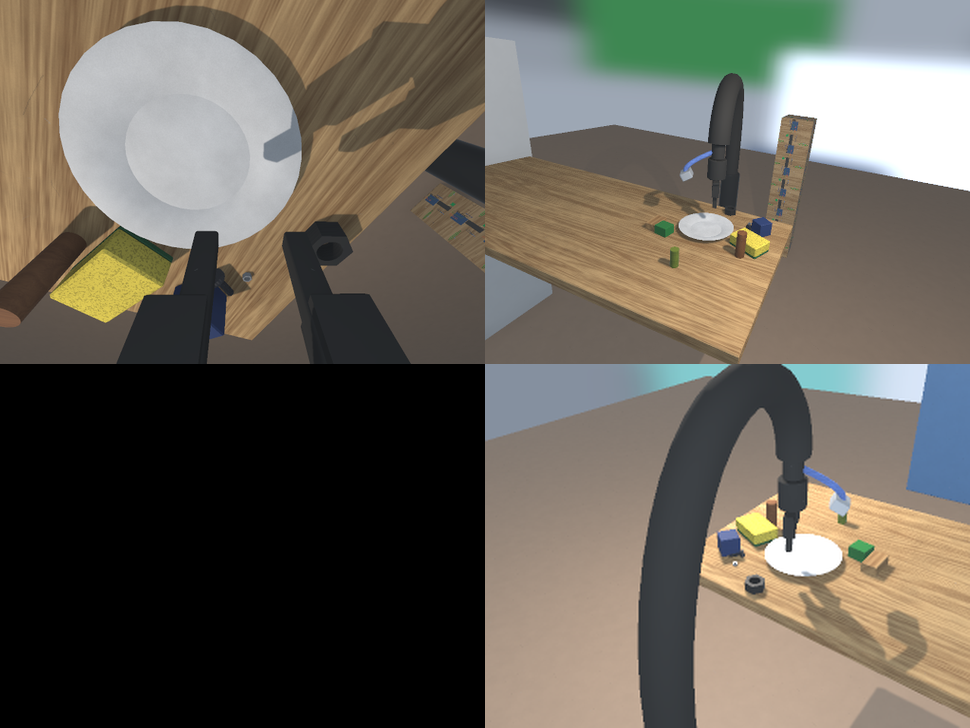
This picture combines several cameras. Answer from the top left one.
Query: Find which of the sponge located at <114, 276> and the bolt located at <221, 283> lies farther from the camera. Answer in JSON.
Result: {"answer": "bolt"}
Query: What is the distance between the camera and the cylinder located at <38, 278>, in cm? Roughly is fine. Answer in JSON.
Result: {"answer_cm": 16}
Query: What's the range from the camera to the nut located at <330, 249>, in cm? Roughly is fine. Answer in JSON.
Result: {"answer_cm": 21}
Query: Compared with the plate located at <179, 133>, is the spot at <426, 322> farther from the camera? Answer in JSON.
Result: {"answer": true}
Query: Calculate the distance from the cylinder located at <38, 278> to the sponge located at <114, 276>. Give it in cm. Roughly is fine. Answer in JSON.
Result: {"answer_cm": 5}
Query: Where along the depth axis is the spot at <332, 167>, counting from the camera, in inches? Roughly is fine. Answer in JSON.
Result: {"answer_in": 7}
